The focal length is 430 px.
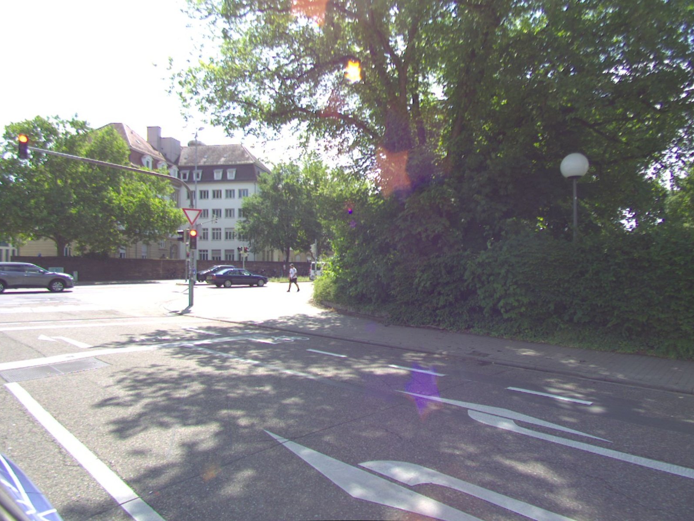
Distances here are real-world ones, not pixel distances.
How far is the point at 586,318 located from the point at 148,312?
14.3 m

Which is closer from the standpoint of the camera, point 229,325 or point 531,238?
point 531,238

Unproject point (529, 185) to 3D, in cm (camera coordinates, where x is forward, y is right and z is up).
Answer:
(1117, 477, 190)

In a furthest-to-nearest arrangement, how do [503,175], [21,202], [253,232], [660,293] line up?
1. [253,232]
2. [21,202]
3. [503,175]
4. [660,293]

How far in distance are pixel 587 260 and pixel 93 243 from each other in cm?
5033

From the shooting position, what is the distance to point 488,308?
1031cm

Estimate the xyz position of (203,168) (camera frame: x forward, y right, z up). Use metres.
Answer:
(73.14, -24.01, 15.00)

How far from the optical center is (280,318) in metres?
13.1

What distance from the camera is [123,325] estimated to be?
1159 cm

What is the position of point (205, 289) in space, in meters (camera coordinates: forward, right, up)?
(30.26, -9.79, -1.99)

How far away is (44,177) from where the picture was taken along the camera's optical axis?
45.1m

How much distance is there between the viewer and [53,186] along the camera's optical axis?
1567 inches

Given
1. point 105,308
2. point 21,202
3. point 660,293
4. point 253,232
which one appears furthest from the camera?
point 253,232

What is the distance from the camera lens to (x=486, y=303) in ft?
32.3

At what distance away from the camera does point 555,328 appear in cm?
887

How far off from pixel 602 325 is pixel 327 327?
6.17 meters

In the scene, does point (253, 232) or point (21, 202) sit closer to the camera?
point (21, 202)

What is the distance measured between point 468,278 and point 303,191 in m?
58.1

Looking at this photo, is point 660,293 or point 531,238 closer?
point 660,293

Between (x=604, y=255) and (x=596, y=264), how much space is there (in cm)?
24

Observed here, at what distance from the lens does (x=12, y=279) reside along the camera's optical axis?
78.8 feet

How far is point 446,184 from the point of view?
12.6 meters

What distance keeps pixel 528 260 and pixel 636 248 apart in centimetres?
202
